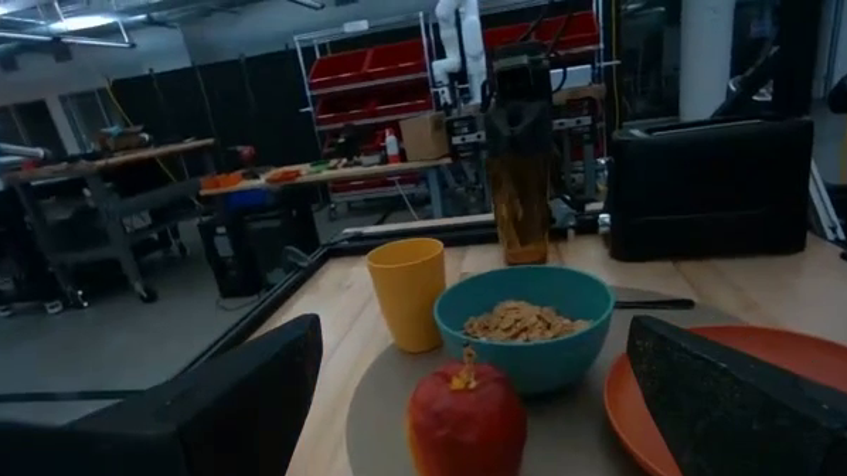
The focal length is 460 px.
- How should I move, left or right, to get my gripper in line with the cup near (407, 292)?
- Left, that's it.
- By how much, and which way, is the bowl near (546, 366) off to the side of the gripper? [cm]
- 6 cm to the right, approximately.
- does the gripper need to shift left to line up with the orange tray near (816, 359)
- No.
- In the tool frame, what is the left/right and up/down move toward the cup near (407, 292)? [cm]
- Move 5 cm to the left and 12 cm down.
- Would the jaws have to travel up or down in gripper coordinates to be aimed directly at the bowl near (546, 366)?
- You'd move down.
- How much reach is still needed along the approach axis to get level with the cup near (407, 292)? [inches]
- Still 12 in.
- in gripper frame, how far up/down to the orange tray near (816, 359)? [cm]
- It's 13 cm down.
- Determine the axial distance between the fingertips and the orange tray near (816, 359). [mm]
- Estimated 196 mm.
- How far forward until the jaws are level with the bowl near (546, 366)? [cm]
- 19 cm along the approach axis.
